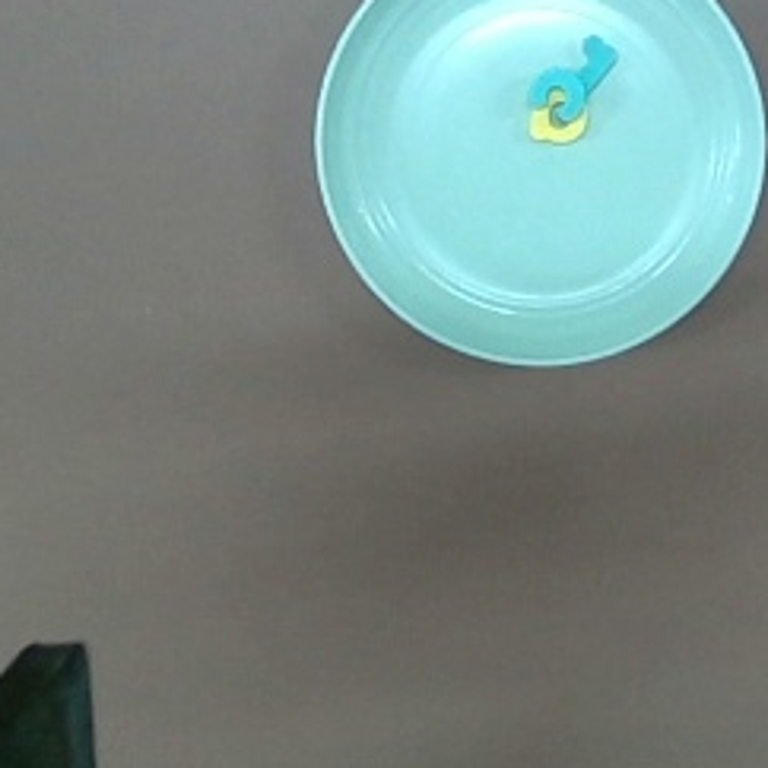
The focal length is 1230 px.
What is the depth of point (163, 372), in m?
0.579
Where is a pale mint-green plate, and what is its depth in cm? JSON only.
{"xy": [522, 252], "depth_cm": 56.3}
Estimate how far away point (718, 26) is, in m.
0.529
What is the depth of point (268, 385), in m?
0.580
